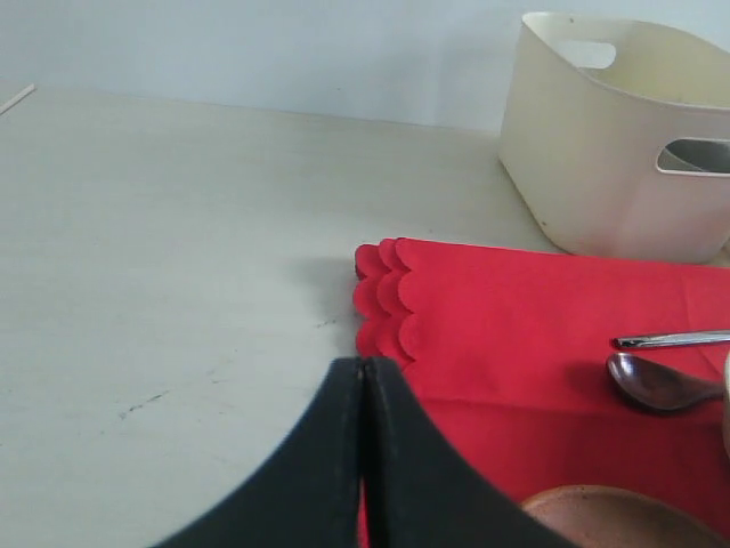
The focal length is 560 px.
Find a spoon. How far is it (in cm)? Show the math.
Position in the image: (655, 385)
Opposite edges: (609, 371), (702, 400)
Size in the image = √((702 - 609)² + (400 - 371)²) = 97 px
Actual size ≈ 5.9 cm
Depth = focal length × actual size / size in the image = 560 × 5.9 / 97 = 34.1 cm
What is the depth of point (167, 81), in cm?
65.6
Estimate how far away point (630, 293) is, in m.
0.416
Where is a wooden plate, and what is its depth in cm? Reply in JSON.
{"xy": [594, 516], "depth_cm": 27.7}
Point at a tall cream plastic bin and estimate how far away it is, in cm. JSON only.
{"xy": [586, 130], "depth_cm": 42.4}
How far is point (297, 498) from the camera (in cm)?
6.8
